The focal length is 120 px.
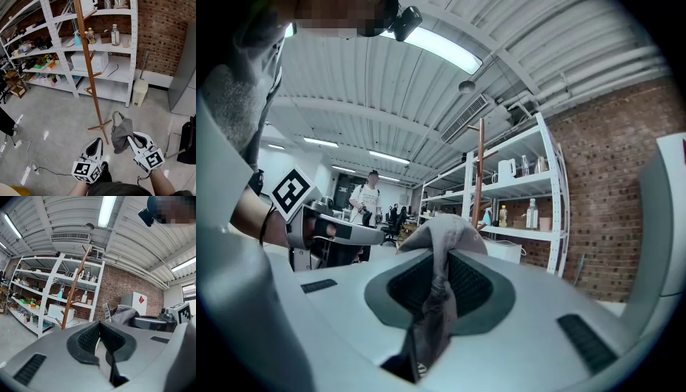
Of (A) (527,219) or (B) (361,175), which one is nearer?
(A) (527,219)

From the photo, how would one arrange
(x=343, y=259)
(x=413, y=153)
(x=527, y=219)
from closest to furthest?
(x=343, y=259)
(x=527, y=219)
(x=413, y=153)

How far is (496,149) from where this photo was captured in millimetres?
1122

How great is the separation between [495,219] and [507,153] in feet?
3.173

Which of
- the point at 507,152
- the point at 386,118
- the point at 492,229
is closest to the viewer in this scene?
the point at 492,229

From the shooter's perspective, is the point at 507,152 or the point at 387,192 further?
the point at 387,192

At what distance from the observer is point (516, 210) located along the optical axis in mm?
1417

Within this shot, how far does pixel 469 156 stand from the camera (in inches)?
61.10

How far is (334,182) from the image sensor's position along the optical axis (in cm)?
468.1

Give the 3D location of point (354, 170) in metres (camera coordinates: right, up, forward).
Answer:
(-4.182, 1.054, 4.737)

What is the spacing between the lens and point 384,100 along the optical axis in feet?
5.438

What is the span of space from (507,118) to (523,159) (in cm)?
98.2

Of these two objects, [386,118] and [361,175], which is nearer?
[386,118]

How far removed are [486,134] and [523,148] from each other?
999 mm

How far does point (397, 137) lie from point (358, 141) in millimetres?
1553

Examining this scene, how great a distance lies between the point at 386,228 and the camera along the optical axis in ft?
10.191

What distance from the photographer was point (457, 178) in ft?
7.622

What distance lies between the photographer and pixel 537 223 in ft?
2.341

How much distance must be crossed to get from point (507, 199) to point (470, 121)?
1.374 meters

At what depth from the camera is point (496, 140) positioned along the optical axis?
71.33 inches

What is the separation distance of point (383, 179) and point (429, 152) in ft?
9.439

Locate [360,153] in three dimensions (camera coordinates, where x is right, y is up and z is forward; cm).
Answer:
(-300.7, 145.6, 361.5)

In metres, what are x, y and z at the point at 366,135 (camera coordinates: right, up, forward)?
(-2.169, 1.662, 2.766)
